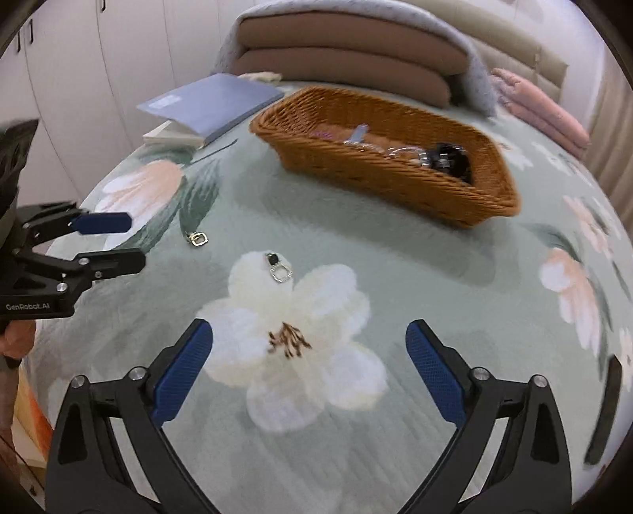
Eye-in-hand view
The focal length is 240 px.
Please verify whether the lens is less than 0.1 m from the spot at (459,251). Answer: no
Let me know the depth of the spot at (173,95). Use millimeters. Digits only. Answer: 342
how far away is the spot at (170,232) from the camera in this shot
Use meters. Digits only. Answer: 0.218
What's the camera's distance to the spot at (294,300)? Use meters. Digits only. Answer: 0.179
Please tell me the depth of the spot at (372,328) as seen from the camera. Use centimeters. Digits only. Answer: 16.7
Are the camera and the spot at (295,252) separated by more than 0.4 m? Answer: no
